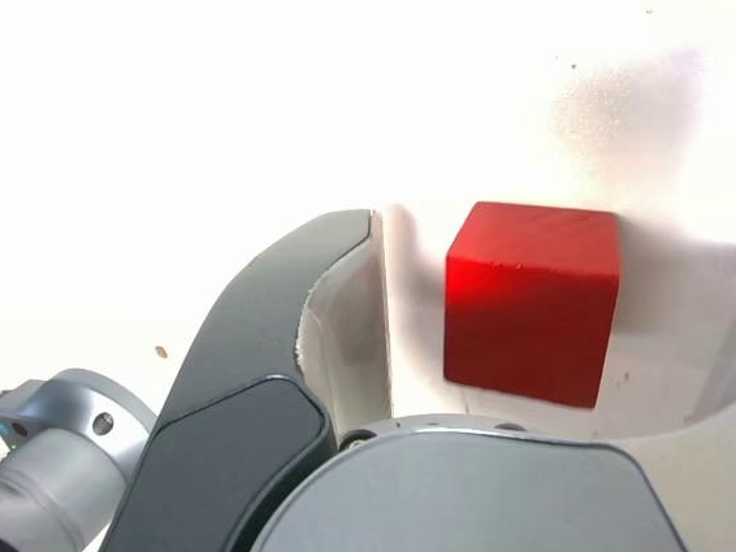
Q1. Report the depth value at pixel (x=120, y=209). [cm] Reply in plain English.
A1. The camera sees pixel (x=120, y=209) at a depth of 22.0 centimeters.

Q2. From the camera's point of view, is the red cube at (x=531, y=303) more than 5 centimeters away? (yes/no)
A2. Yes

Q3. What is the depth value of pixel (x=723, y=31)? [cm] Reply in plain English.
A3. In camera coordinates, pixel (x=723, y=31) has a depth of 11.4 centimeters.

Q4. If I'm looking through this camera, how far away is pixel (x=639, y=270)? [cm] Reply in plain English.
A4. Pixel (x=639, y=270) has a depth from the camera of 14.7 centimeters.

